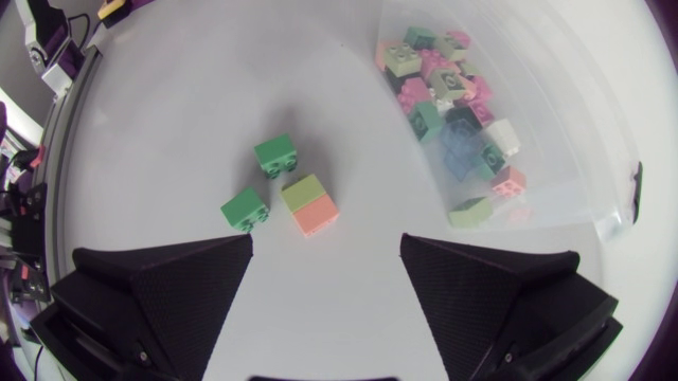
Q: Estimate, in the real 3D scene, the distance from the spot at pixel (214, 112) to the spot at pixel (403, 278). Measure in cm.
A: 25.4 centimeters.
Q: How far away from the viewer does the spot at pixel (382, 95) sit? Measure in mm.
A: 260 millimeters.
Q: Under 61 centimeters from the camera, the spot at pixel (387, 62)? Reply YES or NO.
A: YES.
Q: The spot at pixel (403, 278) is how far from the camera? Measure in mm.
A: 198 millimeters.
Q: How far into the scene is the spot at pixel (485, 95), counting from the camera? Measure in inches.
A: 4.8 inches.
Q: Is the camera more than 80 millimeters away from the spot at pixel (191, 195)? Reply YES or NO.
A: YES.
